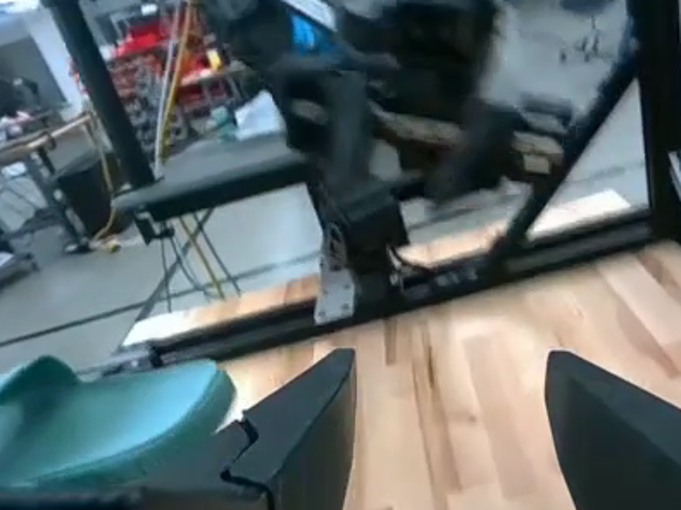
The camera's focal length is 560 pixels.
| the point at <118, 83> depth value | 100.5 cm |
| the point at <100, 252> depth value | 413.3 cm |
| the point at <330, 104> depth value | 34.3 cm |
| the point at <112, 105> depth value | 99.7 cm |
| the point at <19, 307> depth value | 366.5 cm |
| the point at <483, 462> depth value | 44.6 cm |
